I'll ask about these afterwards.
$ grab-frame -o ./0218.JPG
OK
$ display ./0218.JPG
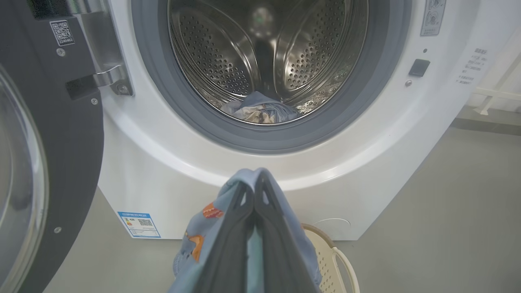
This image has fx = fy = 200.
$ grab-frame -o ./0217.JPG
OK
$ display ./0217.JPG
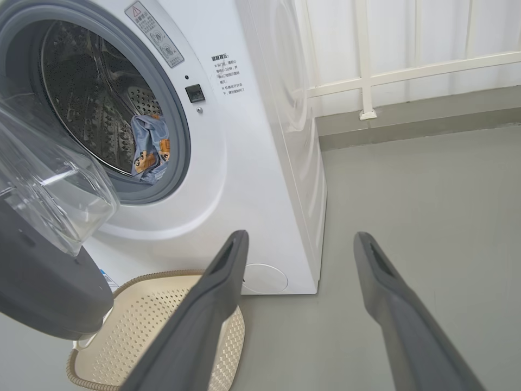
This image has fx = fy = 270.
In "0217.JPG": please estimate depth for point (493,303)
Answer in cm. 39.0 centimetres
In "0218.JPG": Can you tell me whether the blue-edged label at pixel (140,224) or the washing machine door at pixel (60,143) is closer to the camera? the washing machine door
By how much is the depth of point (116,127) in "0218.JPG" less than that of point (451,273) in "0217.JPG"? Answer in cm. 20.3 centimetres
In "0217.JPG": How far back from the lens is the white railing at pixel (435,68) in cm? 88.6 centimetres
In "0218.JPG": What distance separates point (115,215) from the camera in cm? 49.0 centimetres
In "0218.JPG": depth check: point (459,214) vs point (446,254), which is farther point (459,214)
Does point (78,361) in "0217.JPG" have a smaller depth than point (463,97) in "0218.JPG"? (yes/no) no
